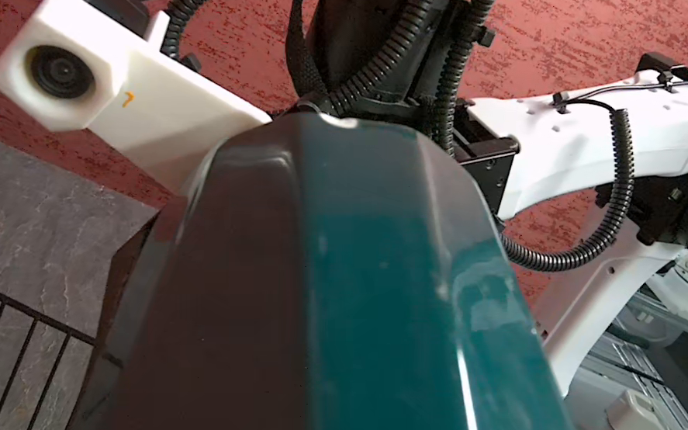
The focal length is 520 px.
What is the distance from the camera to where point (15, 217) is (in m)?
0.604

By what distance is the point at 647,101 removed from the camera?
0.351 m

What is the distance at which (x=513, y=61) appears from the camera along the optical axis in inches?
28.61

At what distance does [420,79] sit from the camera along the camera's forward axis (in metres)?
0.247

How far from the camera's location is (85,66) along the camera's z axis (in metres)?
0.162

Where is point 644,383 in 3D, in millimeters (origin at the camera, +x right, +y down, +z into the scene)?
(548, 282, 1016)

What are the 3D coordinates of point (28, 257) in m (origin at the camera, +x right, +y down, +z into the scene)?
(-0.349, 0.042, 0.569)

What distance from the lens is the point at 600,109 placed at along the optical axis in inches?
13.30

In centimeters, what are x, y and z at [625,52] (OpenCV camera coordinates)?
(39.0, -21.4, 72.6)

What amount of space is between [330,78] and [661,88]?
0.266 metres

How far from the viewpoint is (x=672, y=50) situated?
72.7 centimetres

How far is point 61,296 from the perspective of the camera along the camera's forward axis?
21.79 inches

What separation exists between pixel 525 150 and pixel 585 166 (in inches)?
2.31

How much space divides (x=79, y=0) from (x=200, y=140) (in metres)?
0.056

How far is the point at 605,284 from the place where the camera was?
1.460 feet

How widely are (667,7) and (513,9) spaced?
0.206 m
